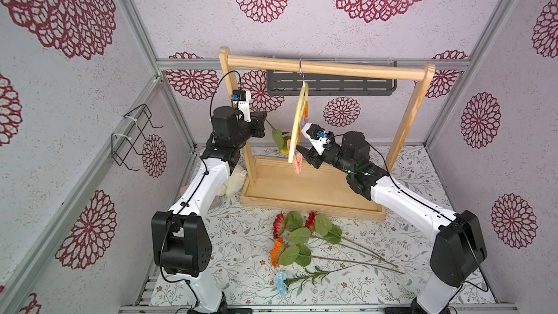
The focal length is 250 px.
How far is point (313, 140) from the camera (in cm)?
65.0
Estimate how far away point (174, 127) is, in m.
1.137
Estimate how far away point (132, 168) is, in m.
0.771
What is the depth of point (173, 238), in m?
0.519
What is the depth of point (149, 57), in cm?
90.3
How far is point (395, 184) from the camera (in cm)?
58.3
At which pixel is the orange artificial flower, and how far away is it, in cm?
(282, 254), 81.8 cm
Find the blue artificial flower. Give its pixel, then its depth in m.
(281, 281), 0.788 m
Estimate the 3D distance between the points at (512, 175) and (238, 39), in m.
1.026
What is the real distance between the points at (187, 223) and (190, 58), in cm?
73.6
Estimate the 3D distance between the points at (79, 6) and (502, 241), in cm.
141.9
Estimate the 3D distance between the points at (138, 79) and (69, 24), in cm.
27.2
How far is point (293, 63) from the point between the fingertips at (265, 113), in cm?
23.6
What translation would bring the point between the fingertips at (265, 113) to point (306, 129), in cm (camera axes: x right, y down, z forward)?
13.2, 8.2, -19.0
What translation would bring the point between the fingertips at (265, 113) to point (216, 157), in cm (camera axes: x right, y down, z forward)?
-9.3, 15.7, -21.4
